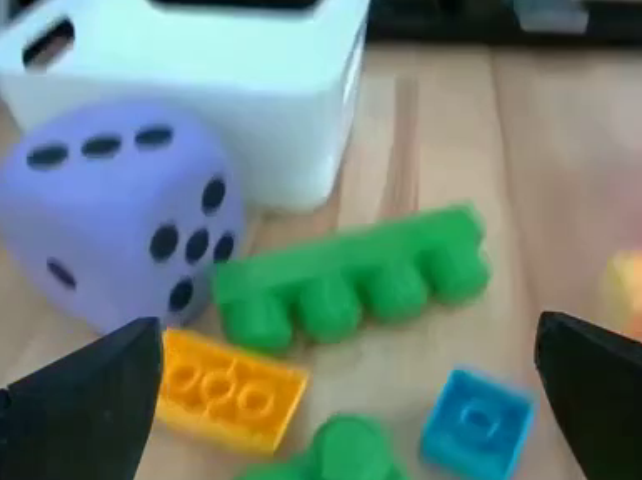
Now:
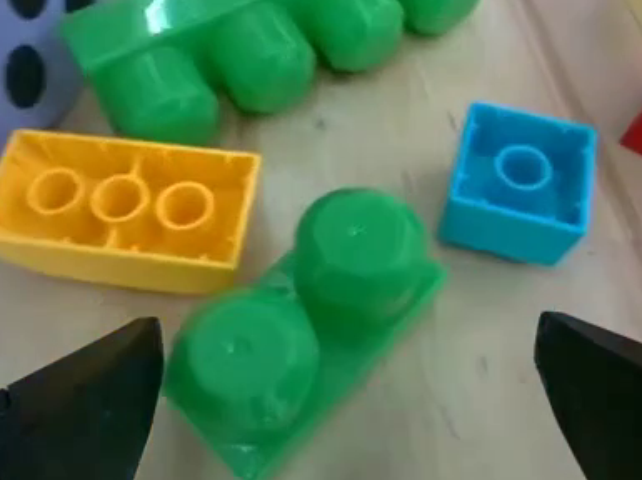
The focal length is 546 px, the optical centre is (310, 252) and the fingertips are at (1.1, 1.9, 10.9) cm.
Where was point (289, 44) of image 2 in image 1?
[345, 305]
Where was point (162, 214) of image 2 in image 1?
[240, 401]
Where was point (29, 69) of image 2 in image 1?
[184, 292]
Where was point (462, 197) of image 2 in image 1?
[434, 431]
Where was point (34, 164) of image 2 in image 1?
[173, 352]
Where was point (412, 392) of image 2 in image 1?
out of view
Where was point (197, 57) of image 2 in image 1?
[287, 302]
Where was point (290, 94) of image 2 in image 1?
[340, 334]
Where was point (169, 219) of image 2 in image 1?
[244, 405]
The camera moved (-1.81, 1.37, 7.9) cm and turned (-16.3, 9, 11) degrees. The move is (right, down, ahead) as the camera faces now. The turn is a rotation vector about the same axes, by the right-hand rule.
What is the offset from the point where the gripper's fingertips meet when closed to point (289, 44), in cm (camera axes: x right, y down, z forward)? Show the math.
Match in image 1: (345, 305)
Lens distortion: small
Corrected for the turn = (345, 305) rotated by (16.3, -9, -11) degrees = (253, 149)
Disparity in y = 149 − 44 = 105 px
Pixels from centre = 149 − 252 = -103 px
Depth = (focal length × move down − pixels from centre × move ahead) ÷ disparity = (546 × 1.37 − (-103) × 7.9) ÷ 105 = (748.02 − (-813.7)) ÷ 105 = 1561.72 ÷ 105 = 14.9 cm
Right of the camera = (x − centre x) × depth ÷ focal length = (289 − 310) × 14.9 ÷ 546 = -0.6 cm
Down from the camera = (y − centre y) × depth ÷ focal length = (44 − 252) × 14.9 ÷ 546 = -5.7 cm
From the fingertips = (right, down, depth) − fingertips = (-0.6, -5.7, 14.9) − (1.1, 1.9, 10.9) = (-1.7, -7.6, 4.0) cm
Between the fingers? no
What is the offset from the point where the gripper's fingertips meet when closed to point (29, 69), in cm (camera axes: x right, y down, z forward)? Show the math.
Match in image 1: (184, 292)
Lens distortion: small
Corrected for the turn = (184, 292) rotated by (16.3, -9, -11) degrees = (82, 167)
Disparity in y = 167 − 69 = 98 px
Pixels from centre = 167 − 252 = -85 px
Depth = (focal length × move down − pixels from centre × move ahead) ÷ disparity = (546 × 1.37 − (-85) × 7.9) ÷ 98 = (748.02 − (-671.5)) ÷ 98 = 1419.52 ÷ 98 = 14.5 cm
Right of the camera = (x − centre x) × depth ÷ focal length = (29 − 310) × 14.5 ÷ 546 = -7.5 cm
Down from the camera = (y − centre y) × depth ÷ focal length = (69 − 252) × 14.5 ÷ 546 = -4.9 cm
From the fingertips = (right, down, depth) − fingertips = (-7.5, -4.9, 14.5) − (1.1, 1.9, 10.9) = (-8.6, -6.8, 3.6) cm
Between the fingers? no
